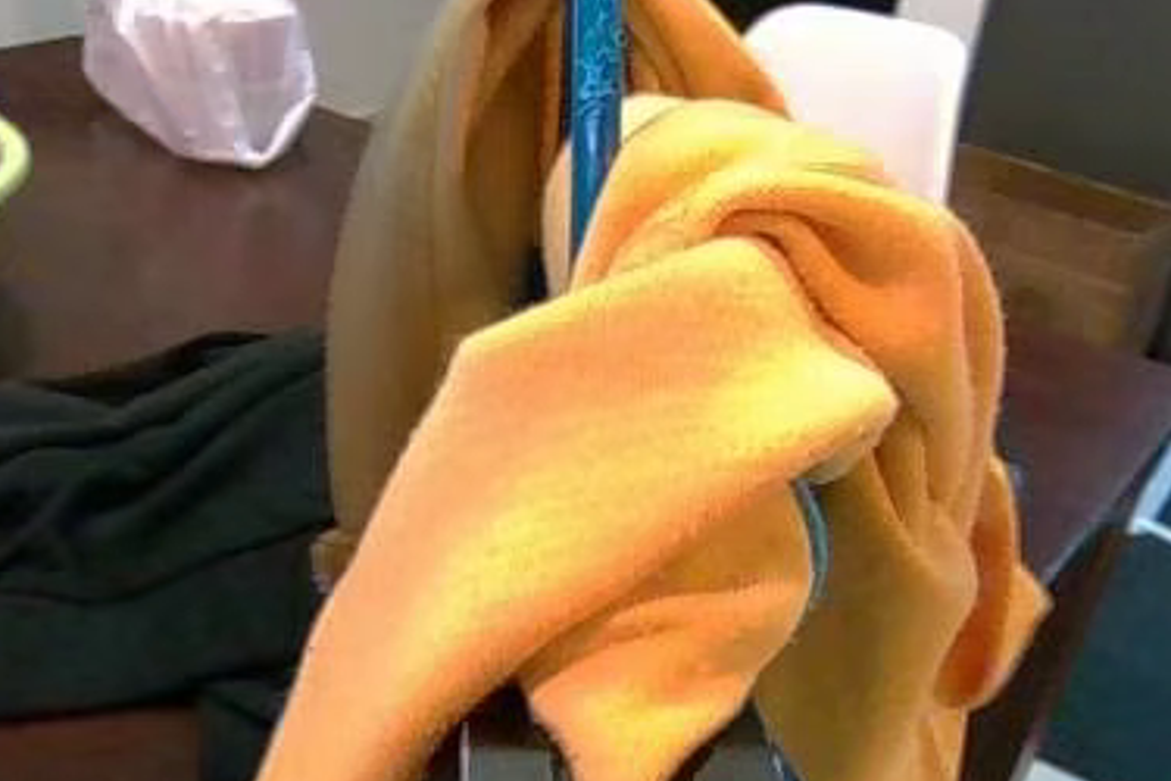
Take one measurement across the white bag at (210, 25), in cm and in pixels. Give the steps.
Physical size ≈ 15.7 cm
Edges: (90, 15), (305, 33)
Size in the image = √((305 − 90)² + (33 − 15)²) = 216 px
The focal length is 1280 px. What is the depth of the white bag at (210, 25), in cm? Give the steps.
Distance from the camera = focal length × physical size / size in the image = 1280 × 15.7 / 216 = 93.0 cm
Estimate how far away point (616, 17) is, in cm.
13.1
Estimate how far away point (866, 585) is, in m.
0.116
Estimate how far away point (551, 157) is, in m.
0.141
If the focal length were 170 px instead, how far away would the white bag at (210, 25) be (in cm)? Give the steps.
Distance from the camera = focal length × physical size / size in the image = 170 × 15.7 / 216 = 12.4 cm
